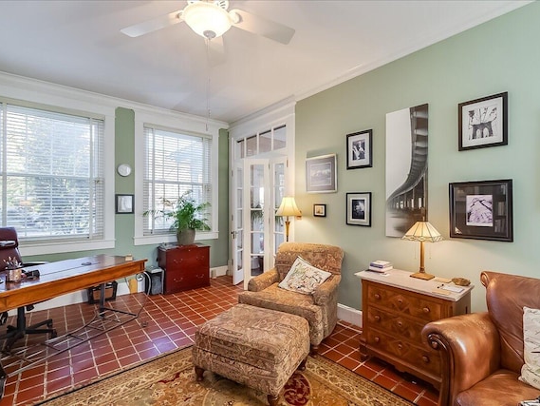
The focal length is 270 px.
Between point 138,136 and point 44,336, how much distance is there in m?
2.81

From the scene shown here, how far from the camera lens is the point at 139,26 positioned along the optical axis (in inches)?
69.0

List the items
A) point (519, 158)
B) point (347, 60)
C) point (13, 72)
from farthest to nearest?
point (13, 72) > point (347, 60) > point (519, 158)

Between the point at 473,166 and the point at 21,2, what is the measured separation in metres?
3.75

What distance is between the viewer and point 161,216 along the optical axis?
4.53 metres

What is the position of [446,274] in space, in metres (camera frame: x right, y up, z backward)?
(1.55, -0.62, -2.30)

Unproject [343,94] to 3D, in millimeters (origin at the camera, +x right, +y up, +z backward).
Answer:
(871, 1282, -3154)

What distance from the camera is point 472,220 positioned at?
2120mm

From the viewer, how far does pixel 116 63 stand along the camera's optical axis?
301 cm

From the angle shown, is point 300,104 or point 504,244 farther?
point 300,104

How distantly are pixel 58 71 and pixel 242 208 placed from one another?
9.66 feet

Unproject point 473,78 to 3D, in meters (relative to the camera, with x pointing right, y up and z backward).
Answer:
(1.67, 1.02, -2.14)

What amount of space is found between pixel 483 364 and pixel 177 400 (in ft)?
6.41

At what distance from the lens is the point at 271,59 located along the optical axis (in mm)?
2847

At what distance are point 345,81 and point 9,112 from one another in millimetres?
4109

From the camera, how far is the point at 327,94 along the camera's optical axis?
10.9 feet

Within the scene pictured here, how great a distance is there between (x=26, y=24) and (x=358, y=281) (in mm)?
3974

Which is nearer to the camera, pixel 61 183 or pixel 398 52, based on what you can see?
pixel 398 52

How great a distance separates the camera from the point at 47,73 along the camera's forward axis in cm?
331

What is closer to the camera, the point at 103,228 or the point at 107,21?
the point at 107,21

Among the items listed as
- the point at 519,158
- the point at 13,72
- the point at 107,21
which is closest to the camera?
the point at 519,158

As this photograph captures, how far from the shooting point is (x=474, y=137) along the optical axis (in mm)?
2121

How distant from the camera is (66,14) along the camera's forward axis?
225cm
